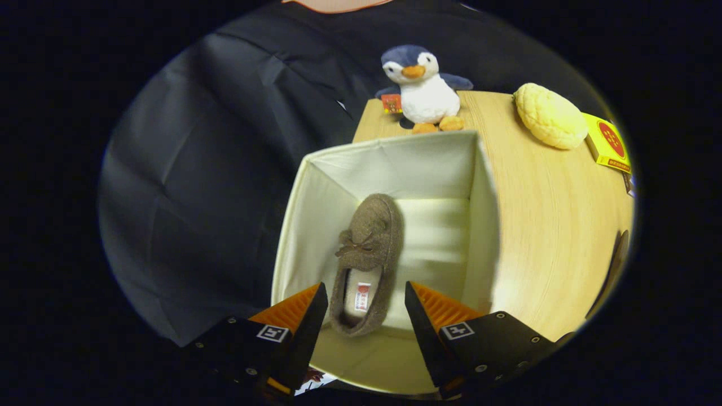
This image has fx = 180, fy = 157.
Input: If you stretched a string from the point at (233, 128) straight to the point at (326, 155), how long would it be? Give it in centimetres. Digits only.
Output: 51.6
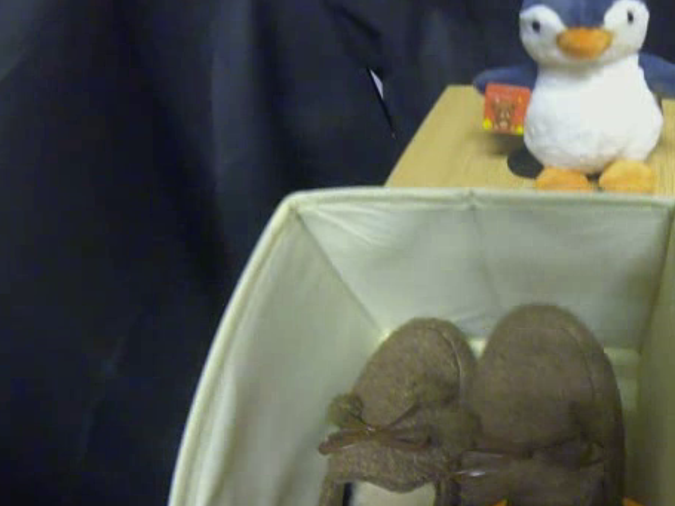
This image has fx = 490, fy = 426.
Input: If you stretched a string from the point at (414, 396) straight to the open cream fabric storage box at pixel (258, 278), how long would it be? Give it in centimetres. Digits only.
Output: 9.9
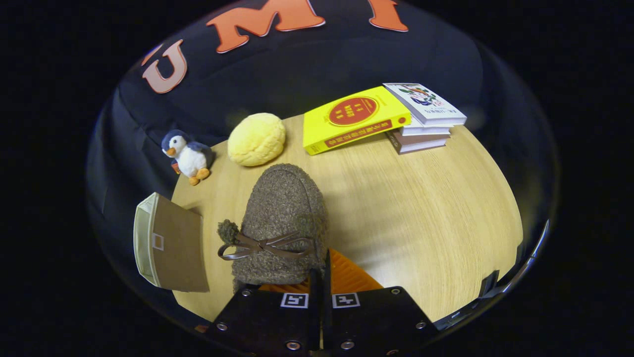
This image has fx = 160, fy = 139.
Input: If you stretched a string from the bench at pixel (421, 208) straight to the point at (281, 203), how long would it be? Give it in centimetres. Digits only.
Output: 26.9
